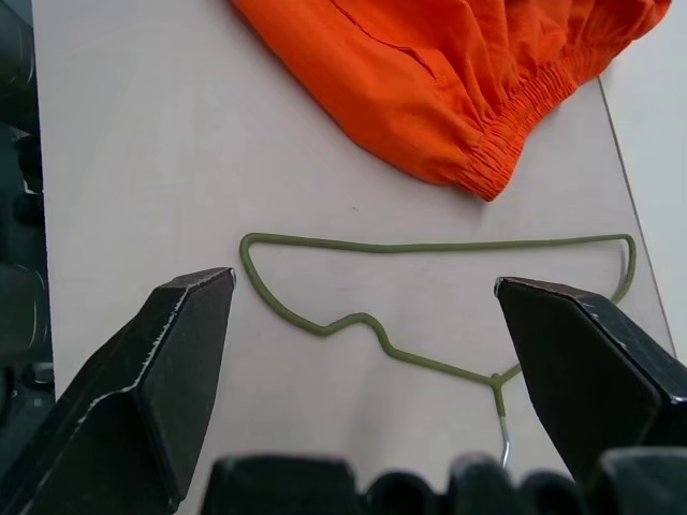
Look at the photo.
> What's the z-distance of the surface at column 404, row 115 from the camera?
0.187 m.
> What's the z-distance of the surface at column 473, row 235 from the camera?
0.209 m.
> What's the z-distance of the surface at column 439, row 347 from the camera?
0.185 m.
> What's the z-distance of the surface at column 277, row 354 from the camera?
0.166 m.
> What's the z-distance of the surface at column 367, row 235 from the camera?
0.189 m.
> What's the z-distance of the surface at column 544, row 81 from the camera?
0.227 m.
